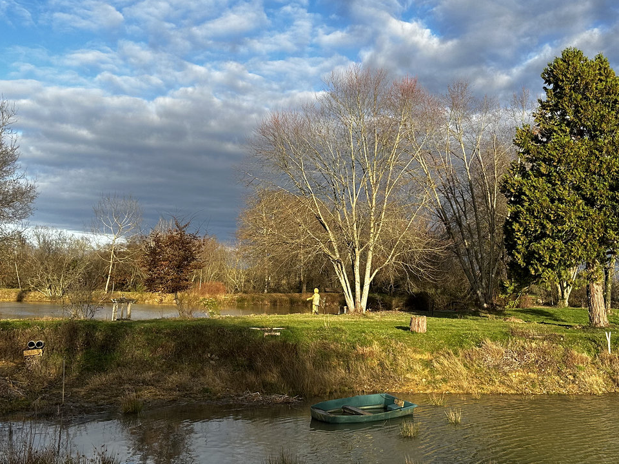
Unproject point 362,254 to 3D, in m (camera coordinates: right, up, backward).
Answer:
(3.61, -1.53, -39.80)

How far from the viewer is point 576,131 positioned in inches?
1127

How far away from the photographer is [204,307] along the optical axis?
38.1 meters

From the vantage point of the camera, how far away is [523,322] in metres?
27.8

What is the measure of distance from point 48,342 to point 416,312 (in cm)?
2608

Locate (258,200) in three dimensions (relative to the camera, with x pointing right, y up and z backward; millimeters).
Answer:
(-3308, 2058, -39478)

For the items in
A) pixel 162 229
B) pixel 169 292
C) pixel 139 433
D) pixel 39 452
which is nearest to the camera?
pixel 39 452

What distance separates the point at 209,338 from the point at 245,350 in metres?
1.42

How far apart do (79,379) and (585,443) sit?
47.8 feet

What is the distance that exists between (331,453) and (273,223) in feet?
76.2

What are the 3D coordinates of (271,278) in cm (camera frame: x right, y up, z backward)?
(-398, -496, -6375)

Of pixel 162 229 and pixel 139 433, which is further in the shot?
pixel 162 229

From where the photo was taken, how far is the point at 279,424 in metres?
15.7

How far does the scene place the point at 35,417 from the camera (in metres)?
15.7

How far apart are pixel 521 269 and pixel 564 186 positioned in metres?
4.47

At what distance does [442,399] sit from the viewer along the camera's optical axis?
19079 mm

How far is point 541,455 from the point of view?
1245 cm

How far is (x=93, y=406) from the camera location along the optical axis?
1705 centimetres

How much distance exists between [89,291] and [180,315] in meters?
4.22

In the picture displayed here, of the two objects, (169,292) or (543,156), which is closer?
(543,156)

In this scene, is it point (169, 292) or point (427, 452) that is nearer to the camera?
point (427, 452)

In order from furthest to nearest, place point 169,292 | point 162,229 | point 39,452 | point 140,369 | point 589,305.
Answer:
point 162,229
point 169,292
point 589,305
point 140,369
point 39,452

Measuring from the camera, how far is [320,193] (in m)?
35.5
